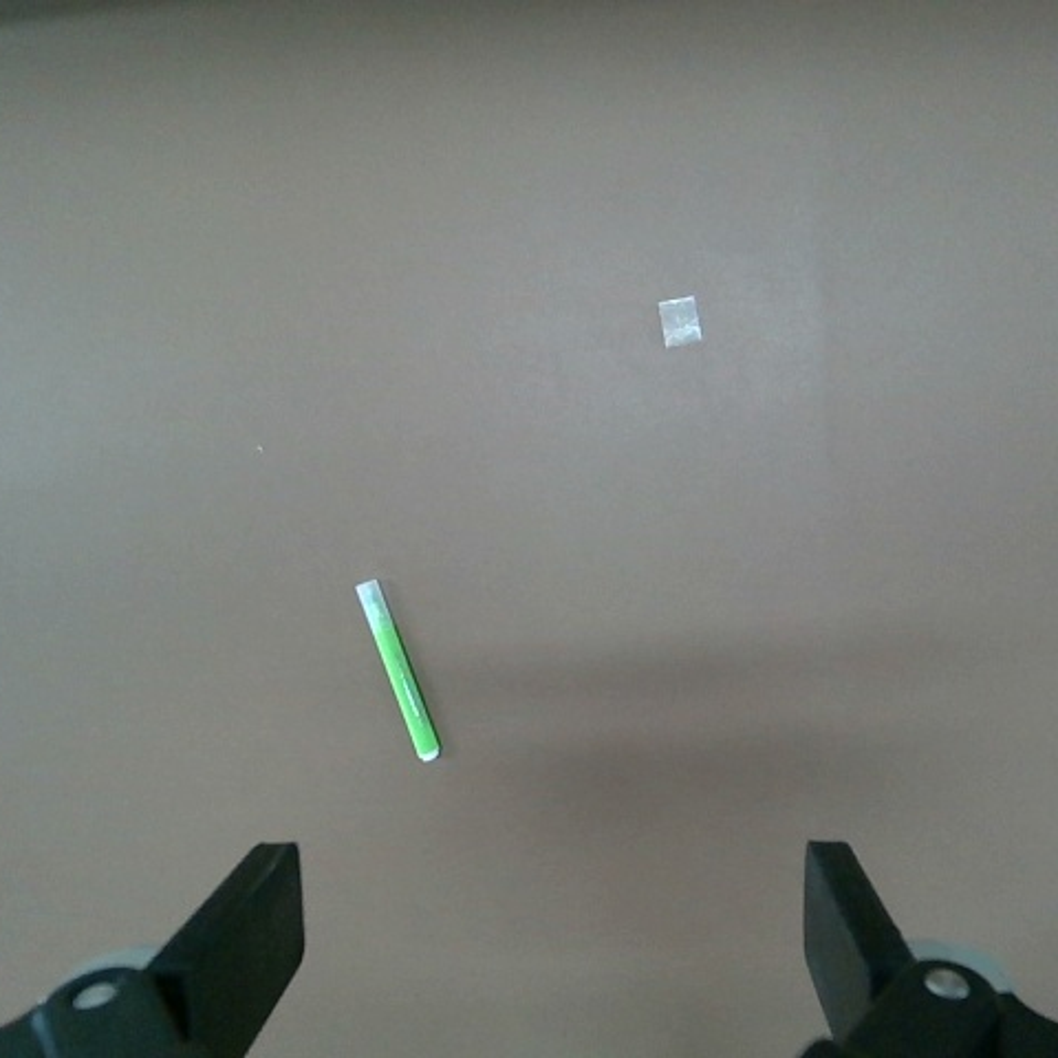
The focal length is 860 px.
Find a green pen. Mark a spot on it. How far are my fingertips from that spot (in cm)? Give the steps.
Where the fingertips would meet: at (555, 861), depth: about 16.4 cm
Green pen: at (373, 605), depth: about 58.9 cm
Ahead = object depth - fingertip depth = 58.9 - 16.4 = 42.5 cm
Right of the fingertips: about -15.2 cm
Down from the fingertips: about -1.6 cm
Distance = sqrt(ahead^2 + right^2 + down^2) = sqrt(42.5^2 + (-15.2)^2 + (-1.6)^2) = 45.2 cm
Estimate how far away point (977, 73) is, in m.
0.52
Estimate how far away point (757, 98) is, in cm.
53.2
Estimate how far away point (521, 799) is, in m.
0.60
